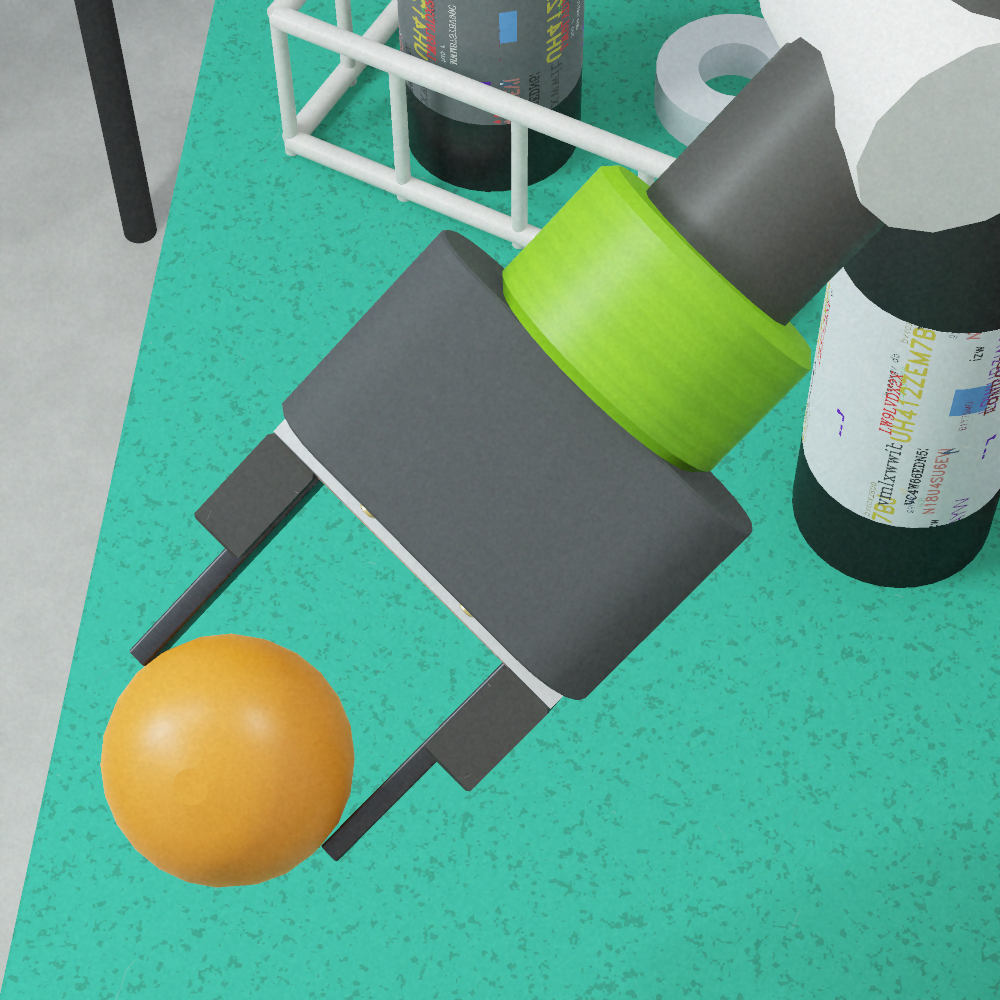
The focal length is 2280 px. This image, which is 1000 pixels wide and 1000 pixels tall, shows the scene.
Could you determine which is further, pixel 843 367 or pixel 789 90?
pixel 843 367

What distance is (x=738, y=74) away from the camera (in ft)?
3.294

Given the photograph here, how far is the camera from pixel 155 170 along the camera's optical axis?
1.970m

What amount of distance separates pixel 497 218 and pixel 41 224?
1073mm

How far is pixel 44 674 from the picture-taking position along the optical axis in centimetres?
168.2

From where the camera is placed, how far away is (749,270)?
1.721ft

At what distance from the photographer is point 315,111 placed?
38.56 inches

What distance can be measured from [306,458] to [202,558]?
307mm

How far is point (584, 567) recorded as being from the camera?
1.769ft

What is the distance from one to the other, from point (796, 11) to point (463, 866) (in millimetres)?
362

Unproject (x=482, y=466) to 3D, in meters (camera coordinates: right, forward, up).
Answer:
(-0.004, 0.541, 0.008)

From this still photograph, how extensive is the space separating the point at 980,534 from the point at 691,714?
128 millimetres

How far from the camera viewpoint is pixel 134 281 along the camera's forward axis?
189.9cm

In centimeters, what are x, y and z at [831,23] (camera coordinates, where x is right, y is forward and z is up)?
(7.5, 51.4, 10.7)

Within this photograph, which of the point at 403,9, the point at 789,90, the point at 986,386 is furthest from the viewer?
the point at 403,9

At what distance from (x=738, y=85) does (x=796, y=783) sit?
34.4 centimetres

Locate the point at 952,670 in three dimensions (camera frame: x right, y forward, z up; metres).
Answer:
(0.165, 0.830, -0.062)

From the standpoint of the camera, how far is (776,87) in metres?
0.523

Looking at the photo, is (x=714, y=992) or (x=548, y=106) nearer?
(x=714, y=992)

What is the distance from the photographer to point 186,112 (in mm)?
2010

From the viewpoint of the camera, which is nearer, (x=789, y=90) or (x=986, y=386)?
(x=789, y=90)

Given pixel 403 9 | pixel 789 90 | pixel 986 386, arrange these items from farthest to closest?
pixel 403 9 → pixel 986 386 → pixel 789 90

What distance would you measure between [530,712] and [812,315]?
1.340 feet
